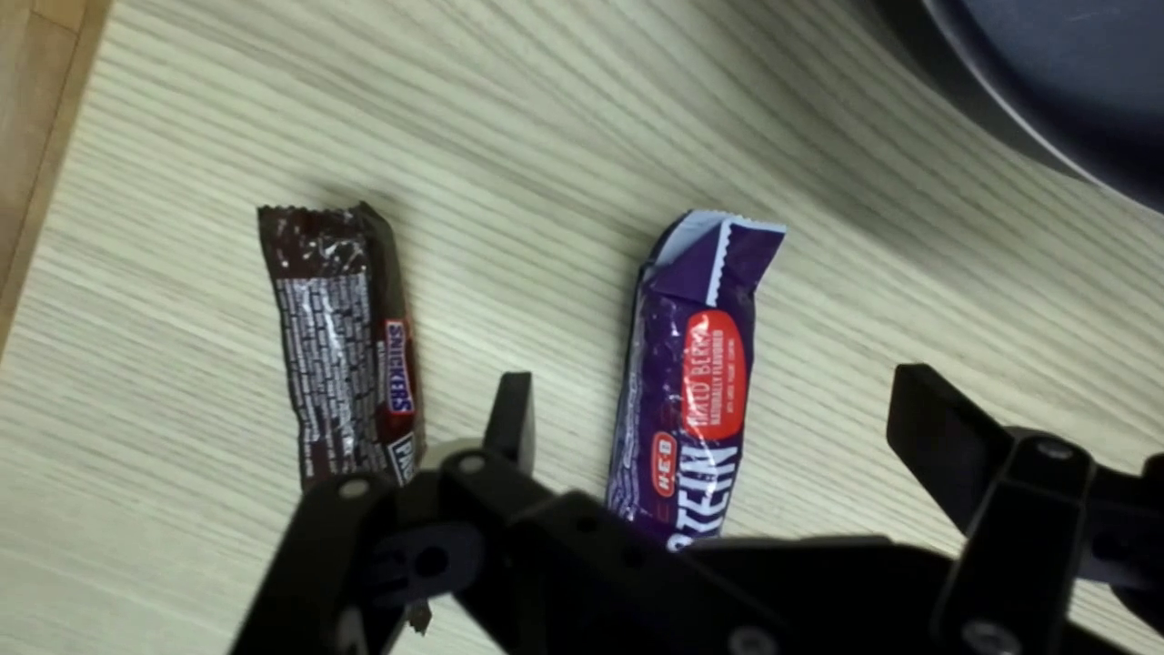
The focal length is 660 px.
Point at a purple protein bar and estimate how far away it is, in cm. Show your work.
Pixel: (677, 453)
Edges: (625, 367), (747, 391)
Span in pixels = √((747 − 625)² + (391 − 367)²) = 124 px
Physical span ≈ 3.6 cm
Distance from the camera = focal length × physical span / span in pixels = 660 × 3.6 / 124 = 19.2 cm
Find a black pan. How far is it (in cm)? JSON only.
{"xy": [1044, 66], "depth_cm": 19.0}
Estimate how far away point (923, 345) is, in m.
0.219
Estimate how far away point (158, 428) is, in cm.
21.6
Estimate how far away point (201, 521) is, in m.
0.227
